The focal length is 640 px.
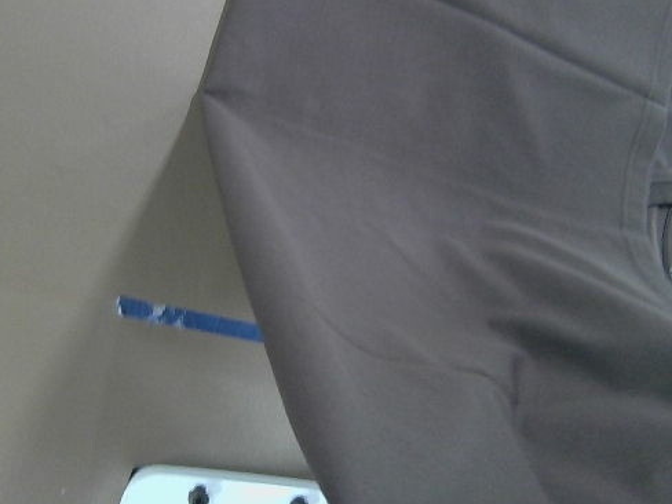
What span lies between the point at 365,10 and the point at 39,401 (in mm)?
288

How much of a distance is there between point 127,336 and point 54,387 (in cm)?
4.4

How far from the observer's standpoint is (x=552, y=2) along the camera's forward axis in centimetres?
43.7

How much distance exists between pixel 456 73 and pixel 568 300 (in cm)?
16.0

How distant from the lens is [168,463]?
1.151 feet

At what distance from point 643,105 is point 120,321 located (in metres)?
0.39

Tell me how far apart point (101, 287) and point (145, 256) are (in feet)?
0.09

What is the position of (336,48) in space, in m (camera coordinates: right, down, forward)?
(0.000, -0.121, 0.381)

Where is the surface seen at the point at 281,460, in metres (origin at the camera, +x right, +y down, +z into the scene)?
(-0.032, 0.122, 0.375)

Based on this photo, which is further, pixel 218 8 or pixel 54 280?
pixel 218 8

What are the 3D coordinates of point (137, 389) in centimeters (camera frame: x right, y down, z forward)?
(-10.8, 7.4, 34.5)

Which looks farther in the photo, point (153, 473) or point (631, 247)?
point (631, 247)

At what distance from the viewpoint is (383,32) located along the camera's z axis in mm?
392

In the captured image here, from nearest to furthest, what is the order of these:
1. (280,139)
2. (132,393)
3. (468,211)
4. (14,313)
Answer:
(14,313), (132,393), (280,139), (468,211)

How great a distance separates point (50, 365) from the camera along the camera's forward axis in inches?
12.97

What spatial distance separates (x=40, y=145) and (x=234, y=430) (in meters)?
0.19

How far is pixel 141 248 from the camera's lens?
1.130 feet

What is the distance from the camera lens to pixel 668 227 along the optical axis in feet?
1.56

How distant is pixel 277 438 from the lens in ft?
1.23

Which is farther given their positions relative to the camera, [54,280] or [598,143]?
[598,143]

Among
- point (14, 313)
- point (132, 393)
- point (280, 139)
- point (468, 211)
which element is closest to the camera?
point (14, 313)

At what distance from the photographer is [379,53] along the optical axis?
1.285ft

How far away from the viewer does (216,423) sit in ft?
1.19
